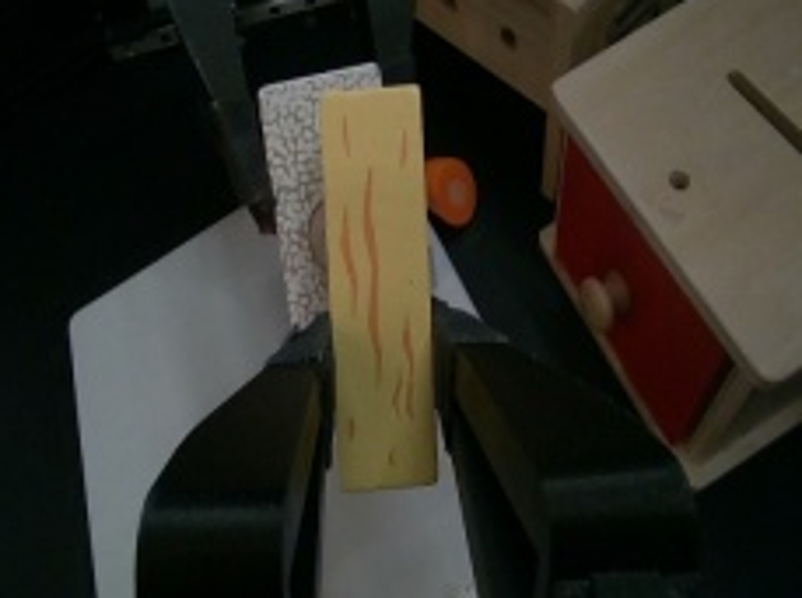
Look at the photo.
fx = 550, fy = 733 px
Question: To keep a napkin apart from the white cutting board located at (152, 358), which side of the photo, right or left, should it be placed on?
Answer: Right

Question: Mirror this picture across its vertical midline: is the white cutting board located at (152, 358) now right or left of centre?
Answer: Right

